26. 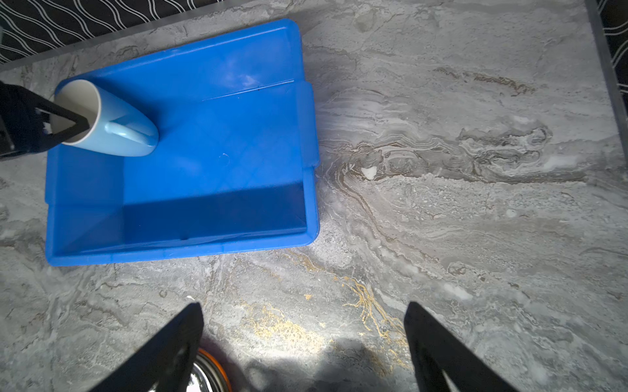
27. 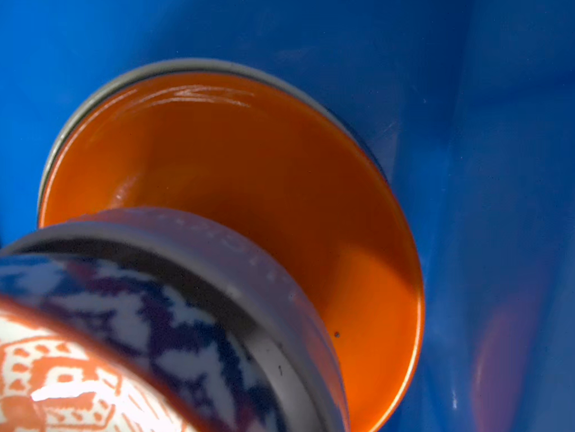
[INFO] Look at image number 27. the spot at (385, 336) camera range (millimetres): 130
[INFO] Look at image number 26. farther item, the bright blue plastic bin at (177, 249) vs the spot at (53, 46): spot at (53, 46)
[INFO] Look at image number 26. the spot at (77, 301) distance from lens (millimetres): 388
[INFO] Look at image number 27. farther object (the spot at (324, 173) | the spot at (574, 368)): spot at (324, 173)
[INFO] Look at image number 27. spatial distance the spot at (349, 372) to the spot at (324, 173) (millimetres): 69
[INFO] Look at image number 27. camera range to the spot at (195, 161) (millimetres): 121
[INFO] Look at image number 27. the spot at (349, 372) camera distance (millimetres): 136
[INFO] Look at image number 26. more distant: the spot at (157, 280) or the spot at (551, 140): spot at (157, 280)
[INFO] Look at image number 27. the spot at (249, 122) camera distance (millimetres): 116
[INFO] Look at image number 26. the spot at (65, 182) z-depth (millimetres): 309
